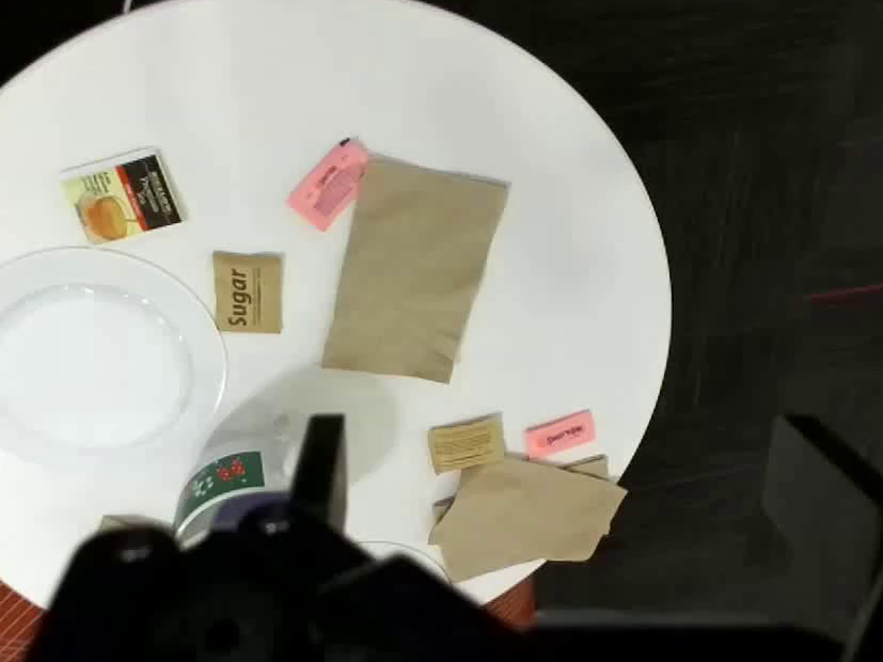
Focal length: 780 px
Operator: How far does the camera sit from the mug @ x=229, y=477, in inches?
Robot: 22.1in.
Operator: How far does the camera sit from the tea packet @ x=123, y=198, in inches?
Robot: 20.2in.
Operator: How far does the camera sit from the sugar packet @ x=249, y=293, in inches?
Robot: 22.1in.
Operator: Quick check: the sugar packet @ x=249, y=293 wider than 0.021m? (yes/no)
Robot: Yes.
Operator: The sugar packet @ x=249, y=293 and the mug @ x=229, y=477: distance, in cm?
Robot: 13.3cm.
